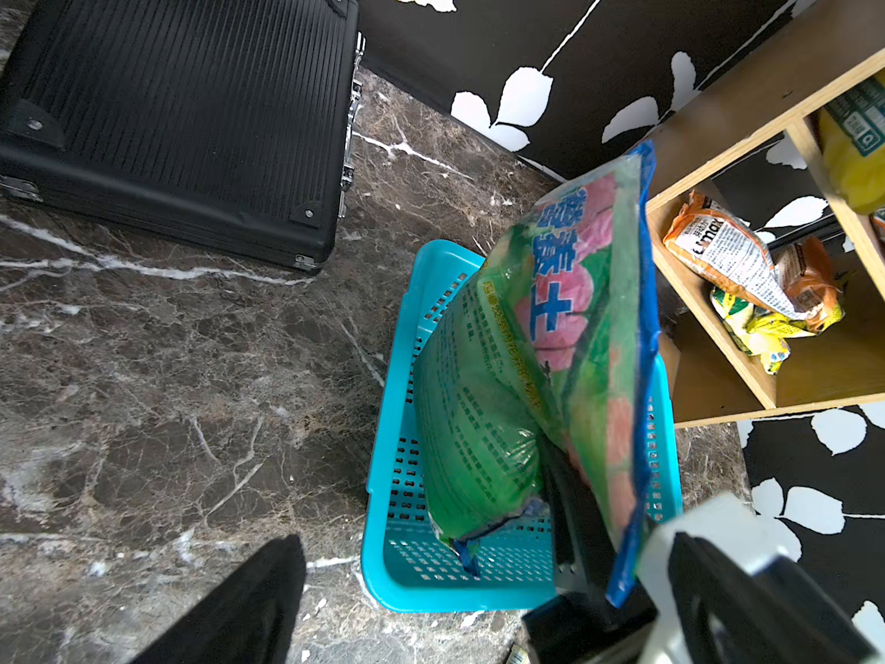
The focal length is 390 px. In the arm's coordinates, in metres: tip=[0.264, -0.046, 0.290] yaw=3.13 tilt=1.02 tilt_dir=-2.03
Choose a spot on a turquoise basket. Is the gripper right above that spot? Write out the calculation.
Turquoise basket: pixel (416, 579)
Going straight down, the gripper lands at: (289, 529)
Gap right in the image ≈ 0.067 m
Gap up in the image ≈ -0.027 m
Image right, in the arm's axes = (cos(yaw), sin(yaw)) = (cos(3.13), sin(3.13)) = (-1.000, 0.012)
Image up, in the arm's axes = (-sin(yaw), cos(yaw)) = (-0.012, -1.000)
Move = gap right · image right + gap up · image up = 0.067 · (-1.000, 0.012) + (-0.027) · (-0.012, -1.000) = (-0.067, 0.028) m
Goal = tip + move = (0.264, -0.046) + (-0.067, 0.028) = (0.197, -0.018) m
Distance to move = √((-0.067)² + 0.028²) = 0.073 m
Lined up (within 0.02 m)? 0.073 ≥ 0.02, so no
